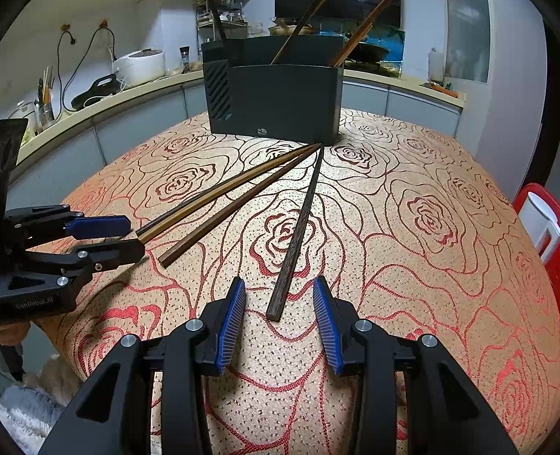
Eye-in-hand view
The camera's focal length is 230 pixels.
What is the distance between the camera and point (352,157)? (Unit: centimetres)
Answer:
approximately 27.1 cm
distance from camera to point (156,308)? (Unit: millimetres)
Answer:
approximately 117 mm
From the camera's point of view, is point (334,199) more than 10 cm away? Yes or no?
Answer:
yes
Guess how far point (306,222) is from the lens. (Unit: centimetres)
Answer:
approximately 17.4 cm
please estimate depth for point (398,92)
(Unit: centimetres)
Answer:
approximately 81.0 cm
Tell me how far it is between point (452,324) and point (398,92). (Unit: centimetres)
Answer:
approximately 109.2 cm
